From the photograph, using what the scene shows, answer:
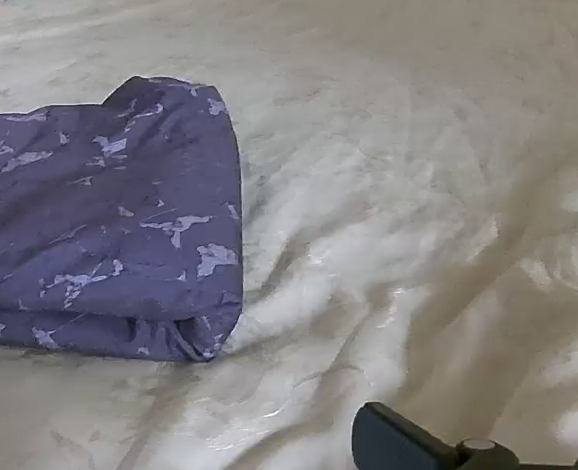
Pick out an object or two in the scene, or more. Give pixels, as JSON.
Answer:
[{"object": "cream bedspread", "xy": [434, 233]}]

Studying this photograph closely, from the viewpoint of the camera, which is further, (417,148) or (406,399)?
(417,148)

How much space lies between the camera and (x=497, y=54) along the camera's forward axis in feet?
2.701

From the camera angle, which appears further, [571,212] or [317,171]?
[317,171]

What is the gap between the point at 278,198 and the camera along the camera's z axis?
1.582 ft

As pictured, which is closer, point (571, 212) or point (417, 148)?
point (571, 212)

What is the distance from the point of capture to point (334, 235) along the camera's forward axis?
0.440 metres

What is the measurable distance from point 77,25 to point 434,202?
840 mm

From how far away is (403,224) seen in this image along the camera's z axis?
1.521ft

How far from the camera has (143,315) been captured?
0.289m

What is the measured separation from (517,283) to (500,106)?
0.401m

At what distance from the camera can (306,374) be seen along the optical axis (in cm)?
32.1

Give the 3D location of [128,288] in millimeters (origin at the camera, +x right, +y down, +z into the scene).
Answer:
(-81, 27, 284)

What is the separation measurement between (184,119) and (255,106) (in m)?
0.259

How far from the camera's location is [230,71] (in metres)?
0.772

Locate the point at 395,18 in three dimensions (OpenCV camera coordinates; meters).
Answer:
(0.198, -0.378, 0.957)

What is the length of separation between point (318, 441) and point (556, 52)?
80.3 cm

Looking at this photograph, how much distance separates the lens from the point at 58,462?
25.6 centimetres
